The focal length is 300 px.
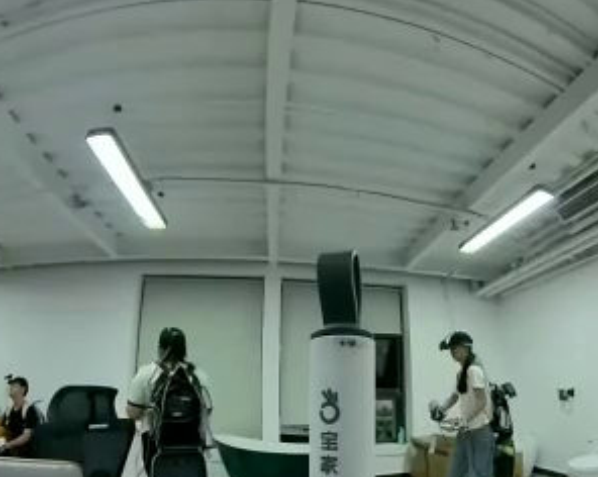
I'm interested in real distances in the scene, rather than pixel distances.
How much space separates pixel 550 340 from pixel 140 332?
4769mm

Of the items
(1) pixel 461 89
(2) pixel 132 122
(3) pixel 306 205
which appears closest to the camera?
(1) pixel 461 89

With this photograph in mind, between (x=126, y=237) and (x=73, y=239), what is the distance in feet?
2.10

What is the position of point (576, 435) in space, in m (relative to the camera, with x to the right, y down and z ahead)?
(2.798, 1.752, 1.851)

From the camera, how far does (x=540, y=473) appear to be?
2.04 metres

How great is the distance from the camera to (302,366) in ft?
10.97

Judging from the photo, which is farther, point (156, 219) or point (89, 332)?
point (89, 332)

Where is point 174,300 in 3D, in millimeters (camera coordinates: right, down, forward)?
(-1491, 665, 3565)

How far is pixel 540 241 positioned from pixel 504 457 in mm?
2394

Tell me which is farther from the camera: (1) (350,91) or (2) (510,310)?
(2) (510,310)

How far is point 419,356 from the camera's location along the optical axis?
10.769 ft

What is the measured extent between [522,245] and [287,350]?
3.07 m

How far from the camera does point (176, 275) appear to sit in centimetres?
365.6

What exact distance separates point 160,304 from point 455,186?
132.60 inches

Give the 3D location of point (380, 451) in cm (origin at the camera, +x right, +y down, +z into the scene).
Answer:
(89.5, 236.0, 277.5)

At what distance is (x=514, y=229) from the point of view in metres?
2.89

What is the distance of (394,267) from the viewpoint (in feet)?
11.78

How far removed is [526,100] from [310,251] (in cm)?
257.2

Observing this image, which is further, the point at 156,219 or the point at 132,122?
the point at 156,219

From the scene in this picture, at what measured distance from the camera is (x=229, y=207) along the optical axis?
301.9cm

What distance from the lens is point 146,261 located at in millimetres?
3662

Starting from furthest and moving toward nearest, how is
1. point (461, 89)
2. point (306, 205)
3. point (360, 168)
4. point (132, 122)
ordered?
point (306, 205), point (360, 168), point (132, 122), point (461, 89)

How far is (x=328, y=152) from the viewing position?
236.2cm
